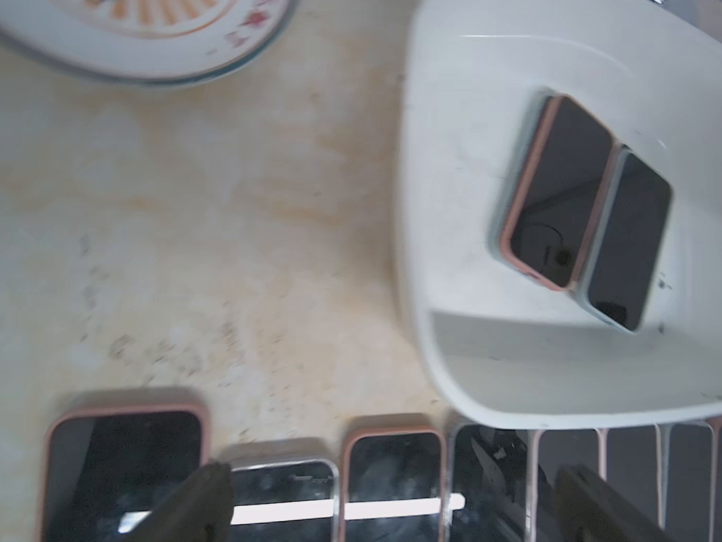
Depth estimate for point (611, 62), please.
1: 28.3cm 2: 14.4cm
1
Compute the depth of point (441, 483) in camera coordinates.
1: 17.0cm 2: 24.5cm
2
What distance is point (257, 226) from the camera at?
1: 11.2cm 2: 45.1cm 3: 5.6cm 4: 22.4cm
4
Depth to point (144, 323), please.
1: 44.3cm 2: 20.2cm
2
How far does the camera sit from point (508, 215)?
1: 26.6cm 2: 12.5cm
1
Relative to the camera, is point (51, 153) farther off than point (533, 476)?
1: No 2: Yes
1
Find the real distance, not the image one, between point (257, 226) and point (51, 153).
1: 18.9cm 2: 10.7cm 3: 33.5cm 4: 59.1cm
2
